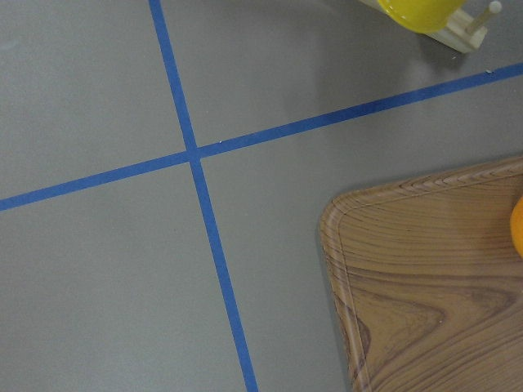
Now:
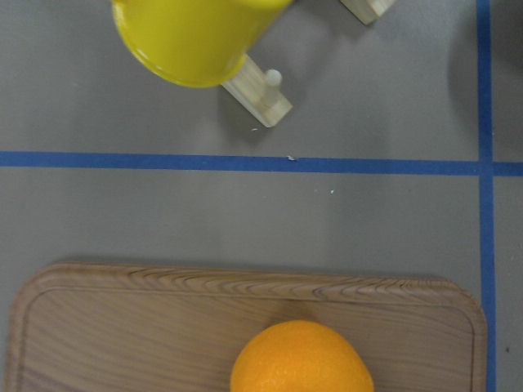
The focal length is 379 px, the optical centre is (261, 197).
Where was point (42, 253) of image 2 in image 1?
[327, 191]
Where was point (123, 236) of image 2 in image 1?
[380, 163]
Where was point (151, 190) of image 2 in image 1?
[391, 125]
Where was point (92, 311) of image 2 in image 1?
[383, 218]
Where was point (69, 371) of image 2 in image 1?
[379, 263]
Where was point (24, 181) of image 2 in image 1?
[298, 145]
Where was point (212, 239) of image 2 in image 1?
[446, 148]
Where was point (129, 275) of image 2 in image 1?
[400, 187]
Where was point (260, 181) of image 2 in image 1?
[470, 96]
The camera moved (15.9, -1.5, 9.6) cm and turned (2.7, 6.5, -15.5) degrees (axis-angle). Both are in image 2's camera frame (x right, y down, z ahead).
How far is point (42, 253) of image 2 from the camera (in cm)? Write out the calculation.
In image 1: (327, 191)
Lens distortion: small
Without the rotation = (327, 191) rotated by (-2.7, -6.5, 15.5) degrees = (281, 221)
Shift in x = 281 − 42 = 239 px
Pixels from centre = 281 − 261 = 20 px
Depth = (focal length × move right − pixels from centre × move ahead) ÷ shift = (379 × 15.9 − 20 × 9.6) ÷ 239 = (6026.1 − 192) ÷ 239 = 5834.1 ÷ 239 = 24.4 cm
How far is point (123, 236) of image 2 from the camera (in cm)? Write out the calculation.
In image 1: (380, 163)
Lens distortion: small
Without the rotation = (380, 163) rotated by (-2.7, -6.5, 15.5) degrees = (337, 208)
Shift in x = 337 − 123 = 214 px
Pixels from centre = 337 − 261 = 76 px
Depth = (focal length × move right − pixels from centre × move ahead) ÷ shift = (379 × 15.9 − 76 × 9.6) ÷ 214 = (6026.1 − 729.6) ÷ 214 = 5296.5 ÷ 214 = 24.8 cm
